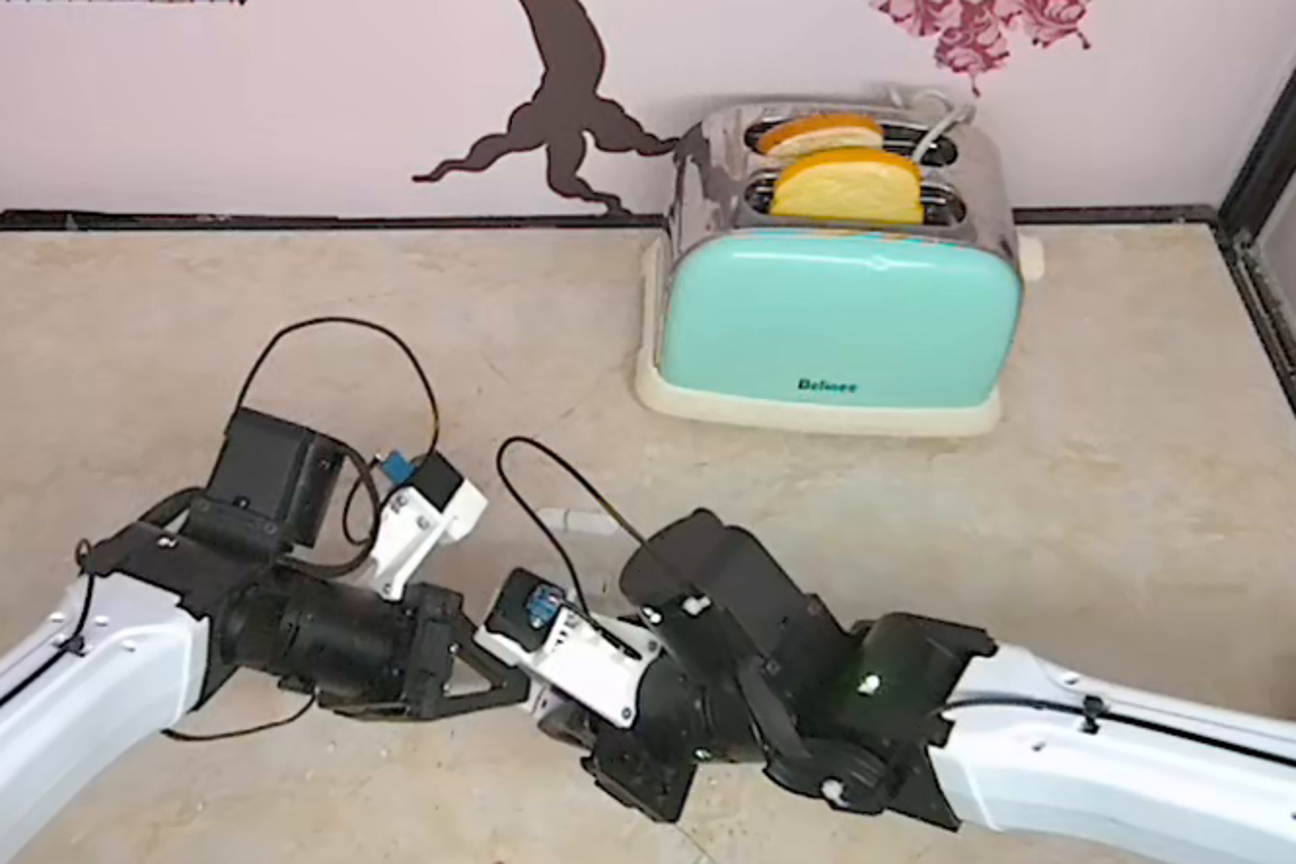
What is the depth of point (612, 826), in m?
0.89
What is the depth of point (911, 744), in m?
0.57
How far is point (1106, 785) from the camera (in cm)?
52.4
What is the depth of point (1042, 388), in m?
1.12
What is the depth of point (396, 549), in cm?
78.6
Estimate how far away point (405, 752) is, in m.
0.93
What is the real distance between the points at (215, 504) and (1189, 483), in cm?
74.6
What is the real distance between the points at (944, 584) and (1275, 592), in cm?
23.4
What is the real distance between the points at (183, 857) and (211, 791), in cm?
4.4
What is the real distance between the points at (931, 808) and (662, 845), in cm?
33.2
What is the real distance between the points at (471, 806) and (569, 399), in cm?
33.6
